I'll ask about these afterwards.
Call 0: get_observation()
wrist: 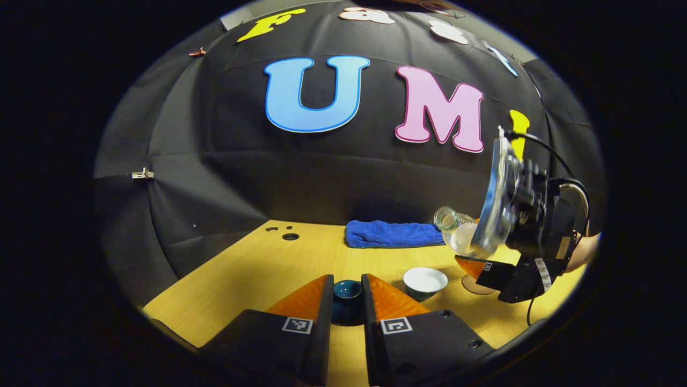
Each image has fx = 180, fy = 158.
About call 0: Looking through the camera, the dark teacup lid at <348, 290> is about 119 mm away.
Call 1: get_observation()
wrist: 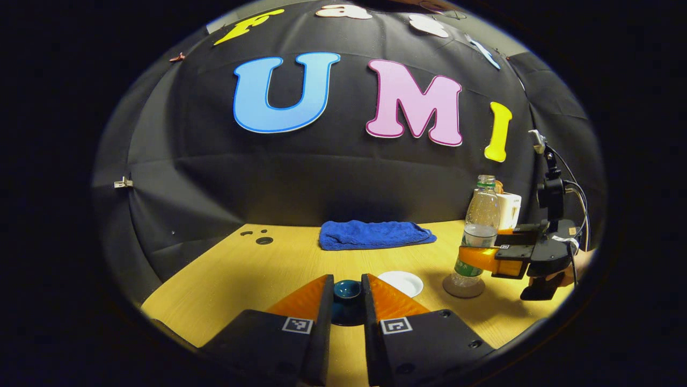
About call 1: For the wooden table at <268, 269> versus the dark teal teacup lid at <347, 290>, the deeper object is the wooden table.
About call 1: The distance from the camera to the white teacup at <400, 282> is 276 mm.
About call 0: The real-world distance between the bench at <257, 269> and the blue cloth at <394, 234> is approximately 410 mm.
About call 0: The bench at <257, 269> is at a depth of 311 mm.
